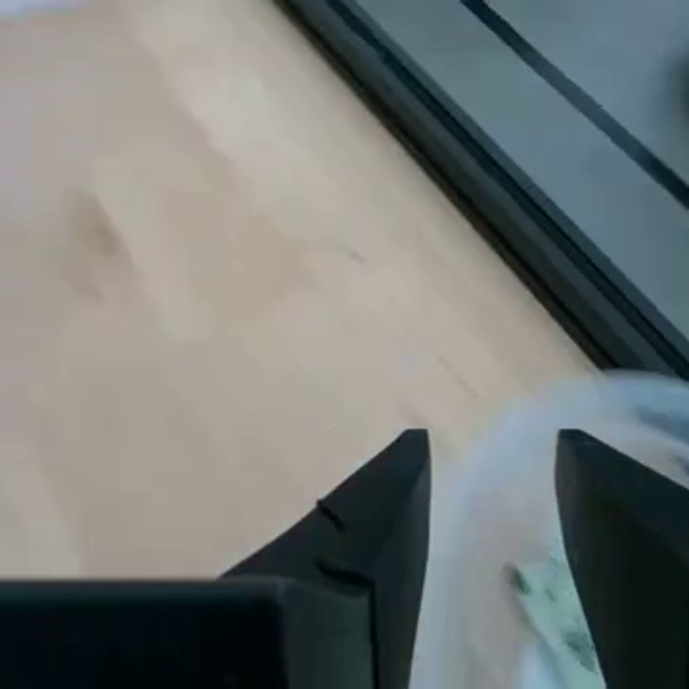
| the pale green packet at (542, 578) depth along approach from fingertips (m) | 0.04 |
| required lateral move for the pale green packet at (542, 578) | right |
| Cam view up-or-down from the gripper axis for the pale green packet at (542, 578) | down |
